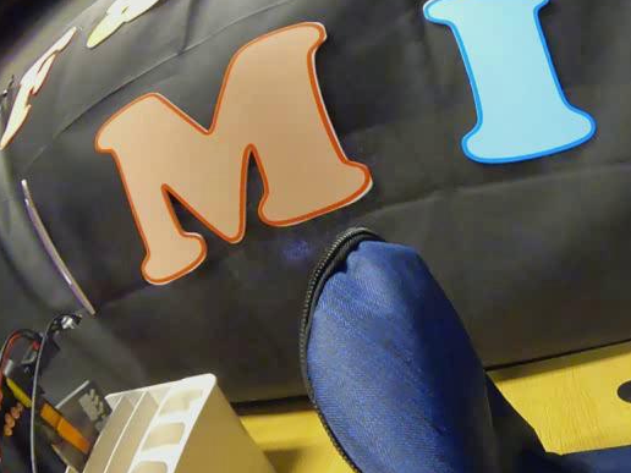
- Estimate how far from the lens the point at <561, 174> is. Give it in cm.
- About 48.0cm.
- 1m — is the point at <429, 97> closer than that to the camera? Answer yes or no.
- Yes.
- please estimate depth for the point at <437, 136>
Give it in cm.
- About 51.6cm.
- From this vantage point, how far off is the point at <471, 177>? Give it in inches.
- About 20.2in.
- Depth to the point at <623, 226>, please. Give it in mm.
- About 464mm.
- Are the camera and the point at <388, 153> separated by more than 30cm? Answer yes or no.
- Yes.
